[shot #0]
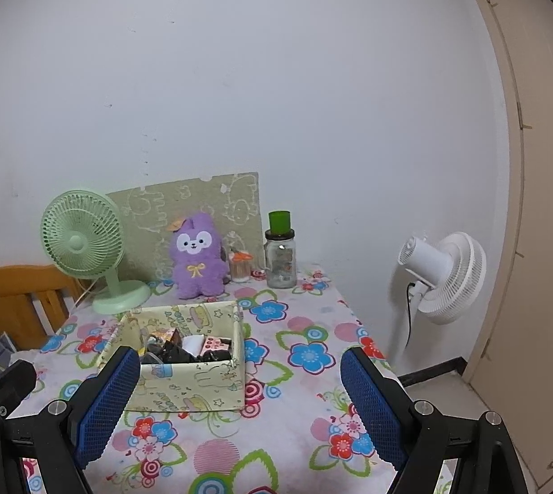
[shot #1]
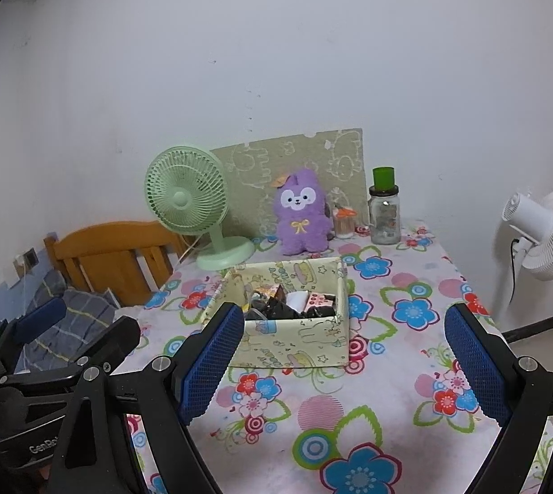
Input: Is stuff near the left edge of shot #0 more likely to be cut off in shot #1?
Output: no
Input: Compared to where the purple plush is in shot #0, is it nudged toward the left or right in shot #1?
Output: right
